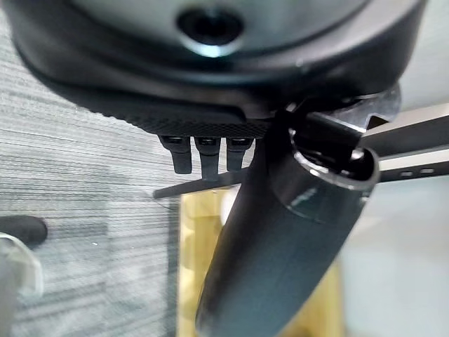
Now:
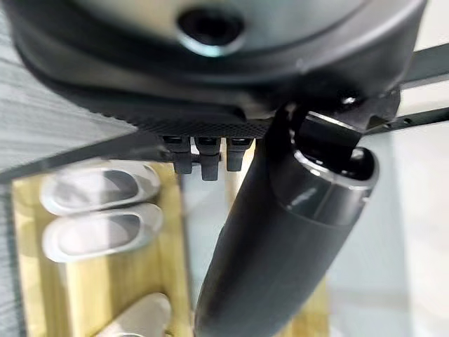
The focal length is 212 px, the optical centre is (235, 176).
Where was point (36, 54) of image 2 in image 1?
on the gripper
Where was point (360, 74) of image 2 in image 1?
on the gripper
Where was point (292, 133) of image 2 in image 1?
on the gripper
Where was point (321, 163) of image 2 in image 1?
on the gripper
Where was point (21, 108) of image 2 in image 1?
hidden
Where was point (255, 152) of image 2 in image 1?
on the gripper
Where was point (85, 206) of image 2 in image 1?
hidden
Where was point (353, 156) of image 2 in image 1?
on the gripper
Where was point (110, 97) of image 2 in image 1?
on the gripper
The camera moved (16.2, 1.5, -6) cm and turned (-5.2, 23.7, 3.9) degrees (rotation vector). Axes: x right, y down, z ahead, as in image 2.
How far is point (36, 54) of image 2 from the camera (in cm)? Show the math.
Match in image 1: it moves with the camera, so can't triangulate
Estimated depth ≈ 4.5 cm
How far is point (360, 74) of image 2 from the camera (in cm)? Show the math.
Match in image 1: it moves with the camera, so can't triangulate
Estimated depth ≈ 4.9 cm
